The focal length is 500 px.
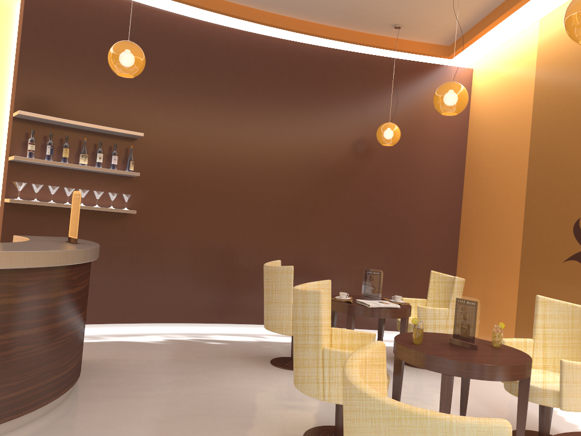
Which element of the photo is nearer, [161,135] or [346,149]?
[161,135]

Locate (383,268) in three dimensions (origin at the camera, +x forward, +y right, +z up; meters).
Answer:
(6.81, 1.26, -0.69)

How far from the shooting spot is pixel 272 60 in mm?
6475

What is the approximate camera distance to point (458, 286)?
17.4ft

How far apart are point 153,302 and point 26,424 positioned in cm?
284

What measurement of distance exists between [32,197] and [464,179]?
538 cm

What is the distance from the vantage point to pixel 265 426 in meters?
3.46

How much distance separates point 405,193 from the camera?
6.86 meters

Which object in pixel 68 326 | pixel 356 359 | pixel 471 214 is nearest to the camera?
pixel 356 359

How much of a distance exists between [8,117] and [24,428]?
3947 millimetres

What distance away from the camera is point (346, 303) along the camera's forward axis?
496 centimetres

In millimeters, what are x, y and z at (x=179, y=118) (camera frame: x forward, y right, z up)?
(6049, -1334, 1197)

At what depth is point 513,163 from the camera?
18.9 feet

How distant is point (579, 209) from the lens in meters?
4.59

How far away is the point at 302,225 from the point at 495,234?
236cm

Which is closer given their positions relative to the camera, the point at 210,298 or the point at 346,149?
the point at 210,298

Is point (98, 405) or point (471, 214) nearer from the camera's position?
point (98, 405)

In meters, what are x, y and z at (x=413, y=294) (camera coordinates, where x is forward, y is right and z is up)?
(6.86, 1.68, -1.05)

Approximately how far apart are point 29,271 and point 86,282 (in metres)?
0.77

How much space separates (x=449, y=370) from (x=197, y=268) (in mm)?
3822

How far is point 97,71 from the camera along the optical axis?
5.57m

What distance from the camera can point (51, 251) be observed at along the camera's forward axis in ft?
10.2

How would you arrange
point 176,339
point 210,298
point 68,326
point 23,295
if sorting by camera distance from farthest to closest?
point 210,298 > point 176,339 > point 68,326 > point 23,295
